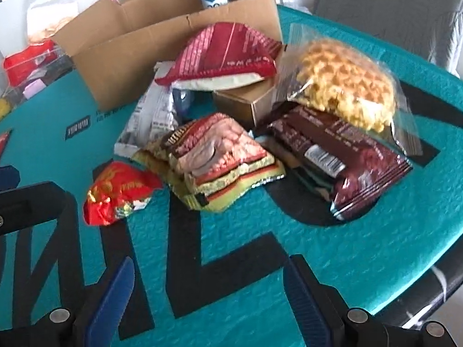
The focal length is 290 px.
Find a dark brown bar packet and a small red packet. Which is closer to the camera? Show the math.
Dark brown bar packet: at (344, 163), depth ≈ 15.6 cm
Small red packet: at (118, 198), depth ≈ 19.4 cm
Compare the depths: 15.6 < 19.4
Closer to the camera: dark brown bar packet
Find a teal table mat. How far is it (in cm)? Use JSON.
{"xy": [215, 330], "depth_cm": 13.7}
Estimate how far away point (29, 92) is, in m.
0.502
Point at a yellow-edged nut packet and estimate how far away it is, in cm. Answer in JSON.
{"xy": [215, 159], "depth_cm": 16.5}
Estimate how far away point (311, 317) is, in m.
0.080
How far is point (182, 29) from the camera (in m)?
0.256
